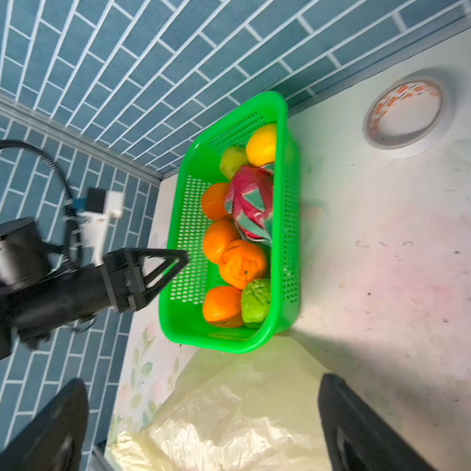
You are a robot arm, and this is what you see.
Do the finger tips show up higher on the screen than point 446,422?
yes
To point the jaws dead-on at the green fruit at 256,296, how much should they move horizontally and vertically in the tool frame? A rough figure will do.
right 8cm, then down 17cm
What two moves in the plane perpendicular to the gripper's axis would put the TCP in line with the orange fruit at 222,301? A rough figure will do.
right 4cm, then down 21cm
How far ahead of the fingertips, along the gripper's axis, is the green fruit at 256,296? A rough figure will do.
approximately 25cm
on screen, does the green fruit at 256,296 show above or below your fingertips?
above
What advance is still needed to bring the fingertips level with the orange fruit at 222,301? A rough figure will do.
approximately 29cm
